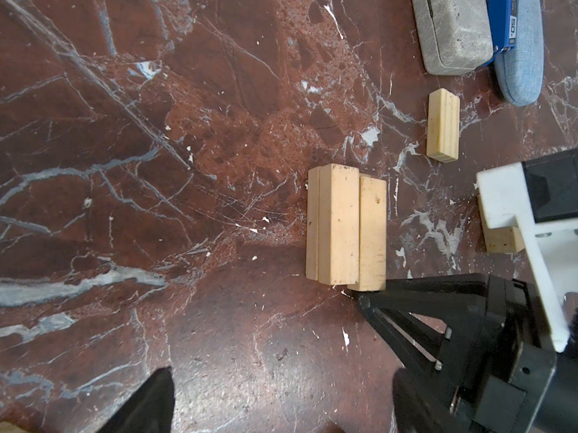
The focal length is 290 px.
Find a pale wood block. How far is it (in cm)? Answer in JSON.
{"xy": [372, 187], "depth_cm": 20.7}
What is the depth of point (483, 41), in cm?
27.6
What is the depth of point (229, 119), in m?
0.19
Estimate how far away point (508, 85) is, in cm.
32.1
